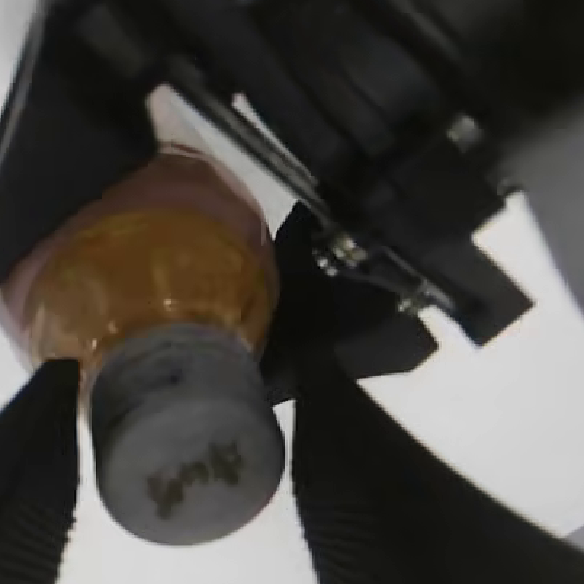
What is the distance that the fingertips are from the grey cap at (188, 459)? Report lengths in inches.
0.7
